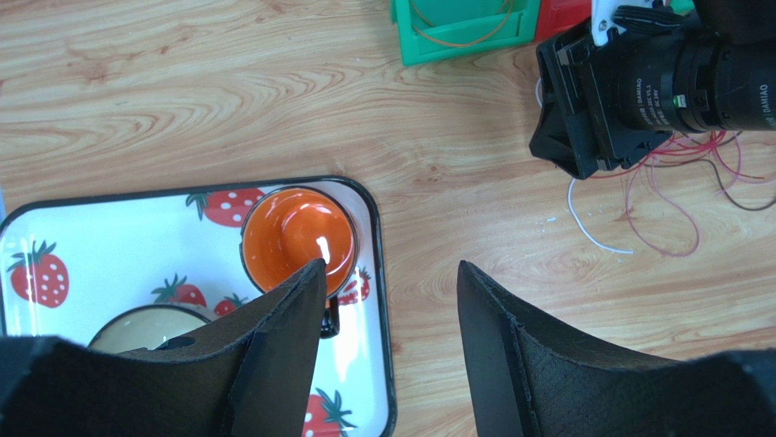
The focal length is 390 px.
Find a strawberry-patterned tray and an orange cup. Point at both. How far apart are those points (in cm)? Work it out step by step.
Strawberry-patterned tray: pixel (125, 250), depth ≈ 37.4 cm
Orange cup: pixel (297, 228), depth ≈ 31.1 cm
Offset across the image ≈ 18.3 cm
Depth offset = 37.4 - 31.1 = 6.3 cm
Distance = √(offset across the image² + depth offset²) = √(18.3² + 6.3²) = 19.4 cm
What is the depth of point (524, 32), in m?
0.34
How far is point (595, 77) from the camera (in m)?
0.23
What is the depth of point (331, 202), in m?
0.29
